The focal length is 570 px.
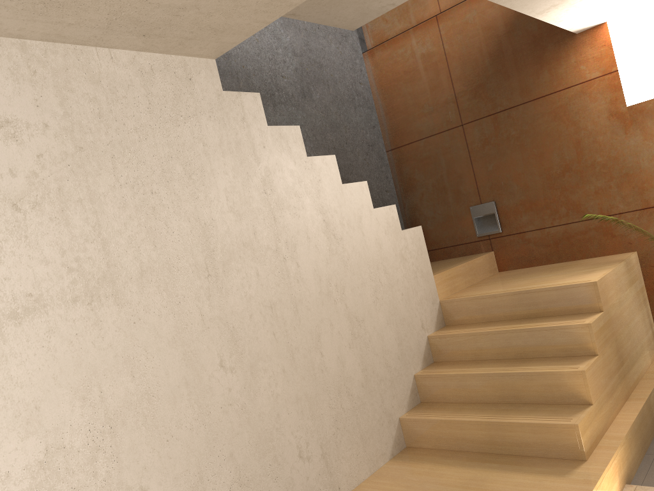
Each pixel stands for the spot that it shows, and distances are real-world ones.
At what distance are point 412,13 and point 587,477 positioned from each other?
3900mm

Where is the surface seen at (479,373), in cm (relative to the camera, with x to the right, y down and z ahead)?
(88, 74, 328)

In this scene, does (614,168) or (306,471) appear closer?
(306,471)

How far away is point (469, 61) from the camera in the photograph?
15.0ft

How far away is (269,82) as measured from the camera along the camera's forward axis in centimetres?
424

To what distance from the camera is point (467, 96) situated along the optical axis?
4.63 metres

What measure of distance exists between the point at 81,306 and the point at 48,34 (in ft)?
3.39

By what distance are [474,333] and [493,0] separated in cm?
192

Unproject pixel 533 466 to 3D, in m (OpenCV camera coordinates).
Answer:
(1.01, 1.08, 2.78)

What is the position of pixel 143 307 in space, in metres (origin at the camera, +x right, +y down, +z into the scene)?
(-0.75, 0.25, 2.30)

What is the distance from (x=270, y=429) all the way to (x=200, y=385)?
17.8 inches

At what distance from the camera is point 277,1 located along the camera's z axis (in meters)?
2.33

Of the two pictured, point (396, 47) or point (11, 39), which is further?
point (396, 47)

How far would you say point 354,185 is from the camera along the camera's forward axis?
11.4 ft

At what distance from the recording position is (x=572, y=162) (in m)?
4.19

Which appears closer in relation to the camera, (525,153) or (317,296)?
(317,296)

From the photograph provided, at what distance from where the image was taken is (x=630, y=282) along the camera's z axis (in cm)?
376

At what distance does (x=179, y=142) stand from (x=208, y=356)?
97cm

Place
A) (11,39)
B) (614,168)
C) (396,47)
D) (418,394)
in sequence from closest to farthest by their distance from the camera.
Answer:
(11,39), (418,394), (614,168), (396,47)

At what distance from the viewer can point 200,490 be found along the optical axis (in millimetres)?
2347

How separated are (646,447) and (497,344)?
93cm

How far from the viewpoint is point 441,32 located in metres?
4.69

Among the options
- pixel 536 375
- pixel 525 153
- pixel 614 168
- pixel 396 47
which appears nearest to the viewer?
pixel 536 375
